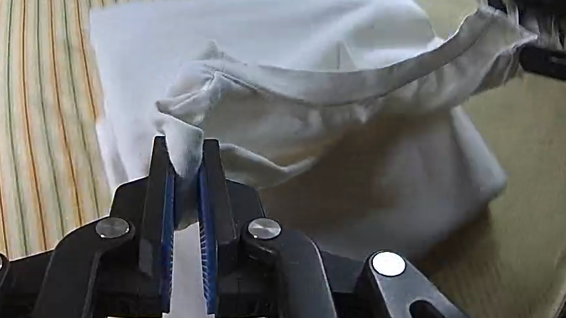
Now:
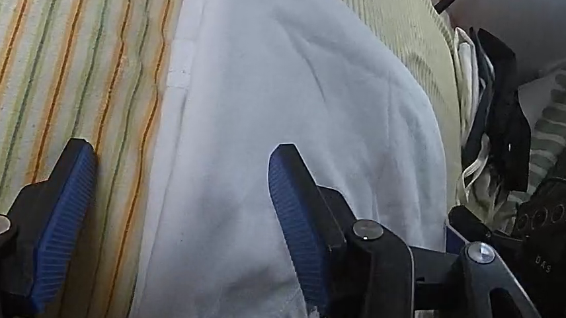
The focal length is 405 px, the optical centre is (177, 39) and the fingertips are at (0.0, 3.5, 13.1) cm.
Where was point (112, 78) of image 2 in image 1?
[71, 175]
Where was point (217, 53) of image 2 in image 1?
[126, 117]
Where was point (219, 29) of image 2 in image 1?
[123, 103]
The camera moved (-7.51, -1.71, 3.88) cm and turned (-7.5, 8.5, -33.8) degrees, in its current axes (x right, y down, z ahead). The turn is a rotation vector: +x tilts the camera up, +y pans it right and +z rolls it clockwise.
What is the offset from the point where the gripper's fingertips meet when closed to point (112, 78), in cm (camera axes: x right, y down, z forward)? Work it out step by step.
Match in image 1: (71, 175)
Lens distortion: too large to triangulate
Depth ≈ 13.9 cm
Right of the camera = (x − centre x) × depth / focal length = (112 − 177) × 13.9 / 405 = -2.2 cm
Down from the camera = (y − centre y) × depth / focal length = (78 − 39) × 13.9 / 405 = 1.3 cm
From the fingertips = (right, down, depth) − fingertips = (-2.2, 1.3, 13.9) − (0.0, 3.5, 13.1) = (-2.2, -2.2, 0.8) cm
Would the fingertips close on that exact spot? no
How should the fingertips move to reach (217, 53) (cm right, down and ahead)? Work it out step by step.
Match in image 1: (126, 117)
Lens distortion: small
Without the rotation = (126, 117) rotated by (7.5, -8.5, 33.8) degrees = (47, 8)
Shift in x = 47 − 217 = -170 px
Pixels from centre = 47 − 177 = -130 px
Depth = (focal length × move right − pixels from centre × move ahead) / shift = (405 × (-7.51) − (-130) × 3.88) / (-170) = (-3041.55 − (-504.4)) / (-170) = -2537.15 / (-170) = 14.9 cm
Right of the camera = (x − centre x) × depth / focal length = (217 − 177) × 14.9 / 405 = 1.5 cm
Down from the camera = (y − centre y) × depth / focal length = (53 − 39) × 14.9 / 405 = 0.5 cm
From the fingertips = (right, down, depth) − fingertips = (1.5, 0.5, 14.9) − (0.0, 3.5, 13.1) = (1.5, -3.0, 1.8) cm
Would the fingertips close on that exact spot? no
